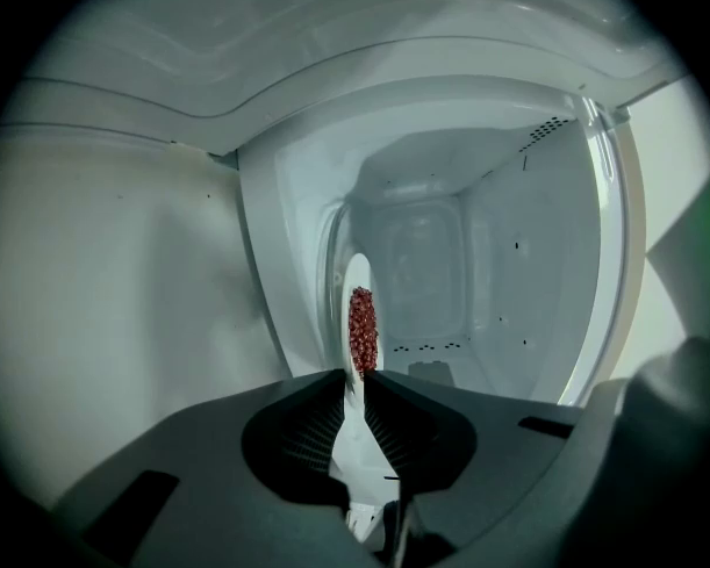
Seen from the camera, the spot at column 303, row 136 lies at a depth of 7.4 cm.
The spot at column 517, row 244 is more remote from the camera than the spot at column 221, row 236 by 6.4 cm.
Behind the spot at column 269, row 299, at a greater camera distance, sits the spot at column 502, row 236, by 7.7 cm.
Taking depth into account, the spot at column 435, row 144 and the spot at column 424, row 401 are 18.0 cm apart.
Of the spot at column 424, row 401 and the spot at column 435, row 144, the more remote from the camera is the spot at column 435, row 144.
Measured in 3D, the distance from the spot at column 502, row 236 to the spot at column 303, row 136 is 24.4 cm.
